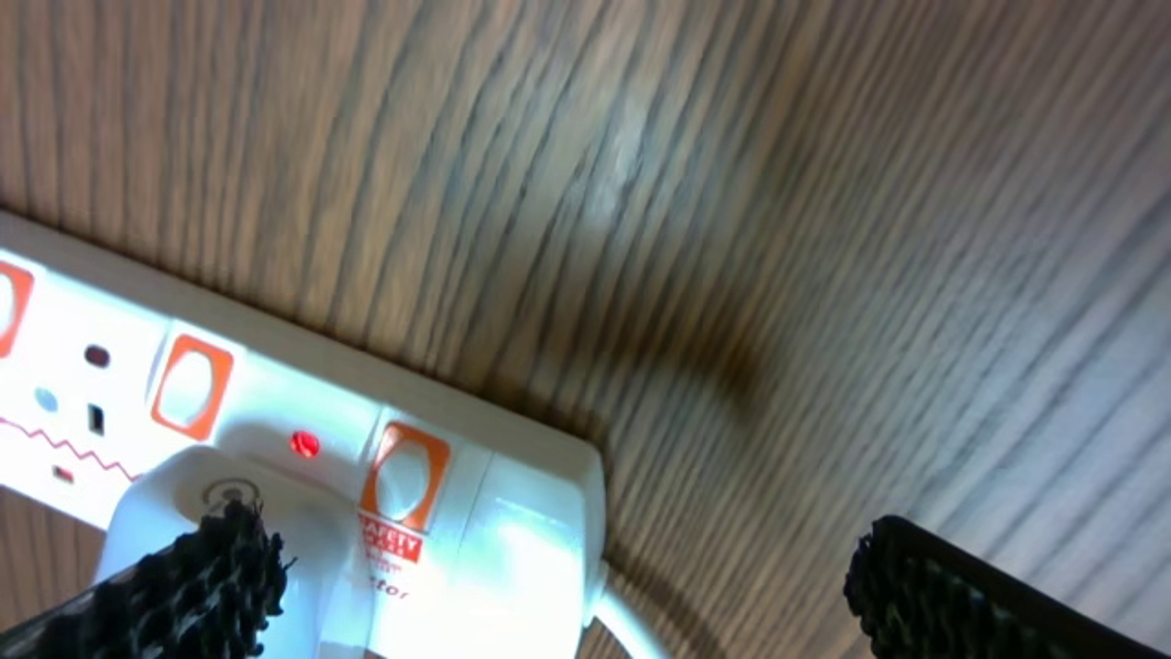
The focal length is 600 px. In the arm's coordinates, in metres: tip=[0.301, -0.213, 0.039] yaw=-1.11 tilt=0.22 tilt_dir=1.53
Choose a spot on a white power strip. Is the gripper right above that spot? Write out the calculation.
White power strip: at (149, 367)
Going straight down, the gripper lands at: (619, 412)
Offset right in the picture ≈ -0.106 m
Offset up in the picture ≈ 0.010 m
Picture right, in the arm's axes = (cos(yaw), sin(yaw)) = (cos(-1.11), sin(-1.11)) = (0.445, -0.896)
Picture up, in the arm's axes = (-sin(yaw), cos(yaw)) = (0.896, 0.445)
Move = offset right · picture right + offset up · picture up = -0.106 · (0.445, -0.896) + 0.010 · (0.896, 0.445) = (-0.038, 0.099) m
New position = tip + move = (0.301, -0.213) + (-0.038, 0.099) = (0.263, -0.114) m
Distance to move = √((-0.038)² + 0.099²) = 0.106 m
Lined up (within 0.02 m)? 0.106 ≥ 0.02, so no
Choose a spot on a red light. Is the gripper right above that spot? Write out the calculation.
Red light: at (306, 445)
Going straight down, the gripper lands at: (619, 412)
Offset right in the picture ≈ -0.066 m
Offset up in the picture ≈ -0.004 m
Picture right, in the arm's axes = (cos(yaw), sin(yaw)) = (cos(-1.11), sin(-1.11)) = (0.445, -0.896)
Picture up, in the arm's axes = (-sin(yaw), cos(yaw)) = (0.896, 0.445)
Move = offset right · picture right + offset up · picture up = -0.066 · (0.445, -0.896) + (-0.004) · (0.896, 0.445) = (-0.033, 0.057) m
New position = tip + move = (0.301, -0.213) + (-0.033, 0.057) = (0.268, -0.156) m
Distance to move = √((-0.033)² + 0.057²) = 0.066 m
Lined up (within 0.02 m)? 0.066 ≥ 0.02, so no
